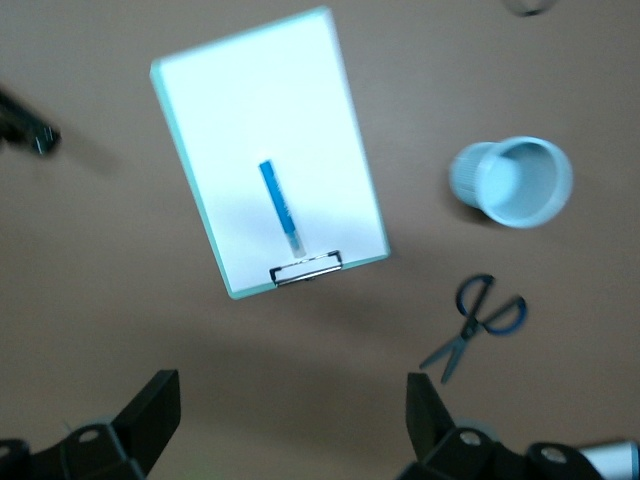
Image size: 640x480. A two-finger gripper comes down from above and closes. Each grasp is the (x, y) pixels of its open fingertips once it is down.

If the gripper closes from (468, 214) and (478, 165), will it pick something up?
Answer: No

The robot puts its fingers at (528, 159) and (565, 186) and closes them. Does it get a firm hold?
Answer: No

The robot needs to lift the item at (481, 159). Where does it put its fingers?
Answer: [[482, 222], [492, 136]]

